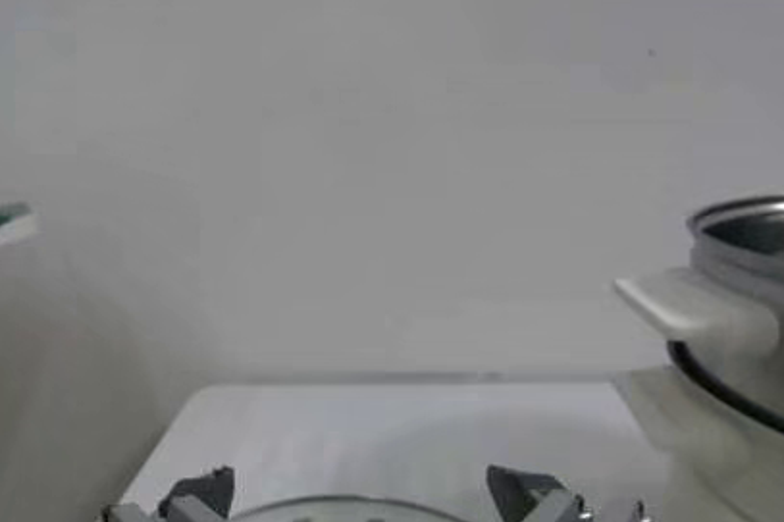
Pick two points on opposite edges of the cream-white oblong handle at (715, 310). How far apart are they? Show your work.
True span ≈ 7.4 cm
Edge pixels: (619, 293), (776, 322)
Span in pixels = √((776 - 619)² + (322 - 293)²) = 160 px
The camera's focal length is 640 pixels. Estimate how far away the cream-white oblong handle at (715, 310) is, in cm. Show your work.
Distance from the camera = focal length · true span / span in pixels = 640 · 7.4 / 160 = 29.6 cm
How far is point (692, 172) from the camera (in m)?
0.598
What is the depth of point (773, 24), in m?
0.550
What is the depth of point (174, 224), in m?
0.680
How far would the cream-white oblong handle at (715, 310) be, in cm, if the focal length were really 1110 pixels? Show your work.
Distance from the camera = focal length · true span / span in pixels = 1110 · 7.4 / 160 = 51.3 cm
